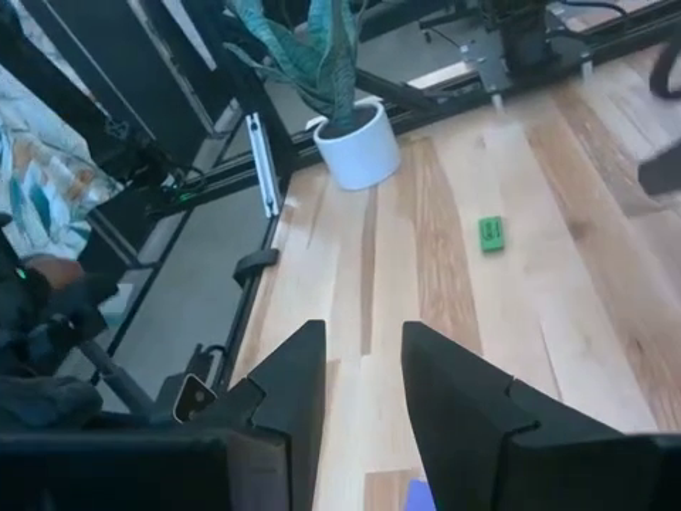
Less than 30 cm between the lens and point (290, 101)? No
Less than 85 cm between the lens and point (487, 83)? Yes
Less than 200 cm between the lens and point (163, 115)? No
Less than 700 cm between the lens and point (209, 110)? Yes
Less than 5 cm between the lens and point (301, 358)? No
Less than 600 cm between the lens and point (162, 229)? Yes
